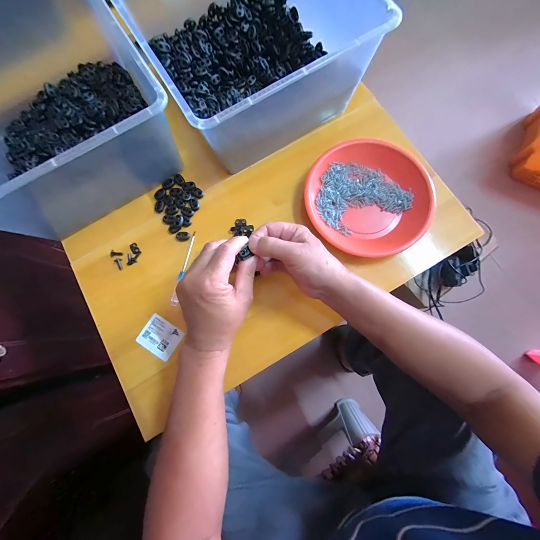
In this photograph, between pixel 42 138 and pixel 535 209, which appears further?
pixel 535 209

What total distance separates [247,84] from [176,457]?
58.0cm

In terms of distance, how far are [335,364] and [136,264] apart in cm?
68.3

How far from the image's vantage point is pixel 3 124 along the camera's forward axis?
0.449 meters

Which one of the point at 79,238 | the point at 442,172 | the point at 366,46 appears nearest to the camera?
the point at 366,46

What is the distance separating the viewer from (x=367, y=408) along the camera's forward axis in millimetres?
782

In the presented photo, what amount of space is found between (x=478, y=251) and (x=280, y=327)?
59.9 cm

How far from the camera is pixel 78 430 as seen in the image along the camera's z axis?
48.1 cm

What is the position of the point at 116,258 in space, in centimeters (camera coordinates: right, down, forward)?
(-24.8, -1.8, 40.1)

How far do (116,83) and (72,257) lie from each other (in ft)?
1.025

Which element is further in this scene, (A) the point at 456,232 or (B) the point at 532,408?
(A) the point at 456,232

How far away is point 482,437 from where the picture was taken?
28.7 cm

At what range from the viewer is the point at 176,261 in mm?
408

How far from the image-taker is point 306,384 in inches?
32.27

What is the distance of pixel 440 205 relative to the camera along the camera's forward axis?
17.05 inches

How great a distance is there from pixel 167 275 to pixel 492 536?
18.67 inches

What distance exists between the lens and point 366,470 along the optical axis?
1.640 feet

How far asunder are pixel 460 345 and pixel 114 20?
589mm

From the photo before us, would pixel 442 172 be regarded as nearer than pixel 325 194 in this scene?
No

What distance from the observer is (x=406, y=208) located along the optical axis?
1.304ft

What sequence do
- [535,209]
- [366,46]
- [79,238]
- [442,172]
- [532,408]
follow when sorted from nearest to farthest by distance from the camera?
[532,408] → [366,46] → [79,238] → [535,209] → [442,172]

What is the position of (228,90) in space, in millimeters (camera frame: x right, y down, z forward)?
(-74, -322, 447)

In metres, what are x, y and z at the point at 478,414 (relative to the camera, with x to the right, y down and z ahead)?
(0.240, 0.166, 0.286)
